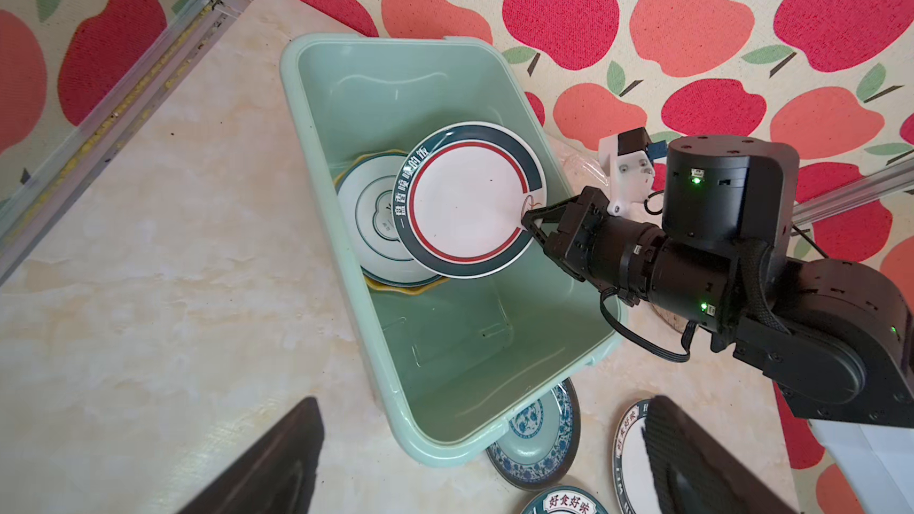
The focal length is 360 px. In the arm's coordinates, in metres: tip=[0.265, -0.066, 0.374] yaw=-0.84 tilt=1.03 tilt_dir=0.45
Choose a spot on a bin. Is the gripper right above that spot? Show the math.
Bin: pixel (452, 338)
Going straight down, the gripper lands at: (339, 419)
Error right in the picture ~ 0.126 m
Error up in the picture ~ 0.086 m
Picture right, in the arm's axes = (cos(yaw), sin(yaw)) = (cos(-0.84), sin(-0.84)) = (0.667, -0.745)
Picture up, in the arm's axes = (-sin(yaw), cos(yaw)) = (0.745, 0.667)
Move = error right * picture right + error up * picture up = 0.126 * (0.667, -0.745) + 0.086 * (0.745, 0.667) = (0.148, -0.037) m
New position = tip + move = (0.265, -0.066) + (0.148, -0.037) = (0.413, -0.103) m
Length of the move = sqrt(0.148**2 + (-0.037)**2) = 0.153 m
Lined up (within 0.02 m)? 0.153 >= 0.02, so no
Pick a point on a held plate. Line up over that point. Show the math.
Held plate: pixel (468, 199)
Going straight down, the gripper lands at: (339, 419)
Error right in the picture ~ 0.097 m
Error up in the picture ~ 0.214 m
Picture right, in the arm's axes = (cos(yaw), sin(yaw)) = (cos(-0.84), sin(-0.84)) = (0.667, -0.745)
Picture up, in the arm's axes = (-sin(yaw), cos(yaw)) = (0.745, 0.667)
Move = error right * picture right + error up * picture up = 0.097 * (0.667, -0.745) + 0.214 * (0.745, 0.667) = (0.224, 0.070) m
New position = tip + move = (0.265, -0.066) + (0.224, 0.070) = (0.489, 0.004) m
Length of the move = sqrt(0.224**2 + 0.070**2) = 0.235 m
Lined up before the move (within 0.02 m)? 0.235 >= 0.02, so no
